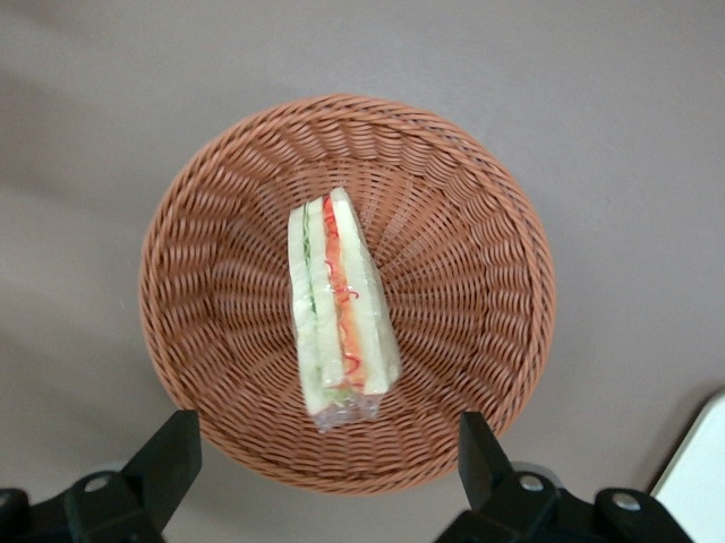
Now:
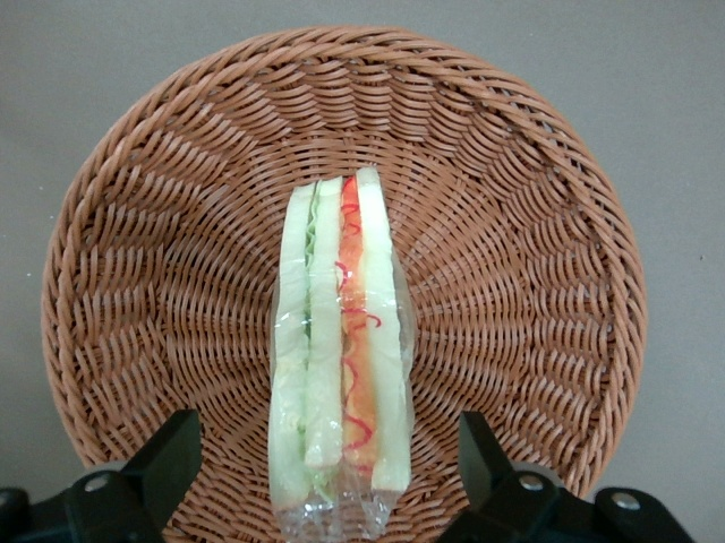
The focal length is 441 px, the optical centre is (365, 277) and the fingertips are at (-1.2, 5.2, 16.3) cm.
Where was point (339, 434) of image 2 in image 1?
[340, 366]
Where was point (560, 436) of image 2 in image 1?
[500, 372]
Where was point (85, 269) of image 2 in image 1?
[167, 262]
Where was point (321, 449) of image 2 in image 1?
[330, 377]
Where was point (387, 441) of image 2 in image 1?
[370, 366]
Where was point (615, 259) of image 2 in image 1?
[531, 252]
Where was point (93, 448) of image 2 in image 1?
[177, 384]
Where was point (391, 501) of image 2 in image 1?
[377, 399]
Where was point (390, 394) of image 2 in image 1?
[368, 338]
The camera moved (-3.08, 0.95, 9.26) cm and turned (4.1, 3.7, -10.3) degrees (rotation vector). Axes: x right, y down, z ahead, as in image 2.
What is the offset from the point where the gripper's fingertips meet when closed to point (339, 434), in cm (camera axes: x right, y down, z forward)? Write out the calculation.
Same point in image 1: (340, 366)
Lens distortion: small
Without the rotation = (340, 366) rotated by (-4.1, -3.7, 10.3) degrees = (292, 391)
Parallax in x = 292 - 339 = -47 px
Pixels from centre = 292 - 365 = -73 px
Depth = (focal length * move right - pixels from centre * move ahead) / parallax = (441 * (-3.08) - (-73) * 9.26) / (-47) = (-1358.28 - (-675.98)) / (-47) = -682.3 / (-47) = 14.5 cm
Right of the camera = (x - centre x) * depth / focal length = (339 - 365) * 14.5 / 441 = -0.9 cm
Down from the camera = (y - centre y) * depth / focal length = (434 - 277) * 14.5 / 441 = 5.2 cm
Offset = (right, down, depth) - fingertips = (-0.9, 5.2, 14.5) - (-1.2, 5.2, 16.3) = (0.3, 0.0, -1.8) cm
Between the fingers? yes
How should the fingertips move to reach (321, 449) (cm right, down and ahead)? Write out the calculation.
Same point in image 1: (330, 377)
Lens distortion: small
Without the rotation = (330, 377) rotated by (-4.1, -3.7, 10.3) degrees = (280, 401)
Parallax in y = 401 - 449 = -48 px
Pixels from centre = 401 - 277 = 124 px
Depth = (focal length * move down - pixels from centre * move ahead) / parallax = (441 * 0.95 - 124 * 9.26) / (-48) = (418.95 - 1148.24) / (-48) = -729.29 / (-48) = 15.2 cm
Right of the camera = (x - centre x) * depth / focal length = (321 - 365) * 15.2 / 441 = -1.5 cm
Down from the camera = (y - centre y) * depth / focal length = (449 - 277) * 15.2 / 441 = 5.9 cm
Offset = (right, down, depth) - fingertips = (-1.5, 5.9, 15.2) - (-1.2, 5.2, 16.3) = (-0.3, 0.7, -1.1) cm
Between the fingers? yes
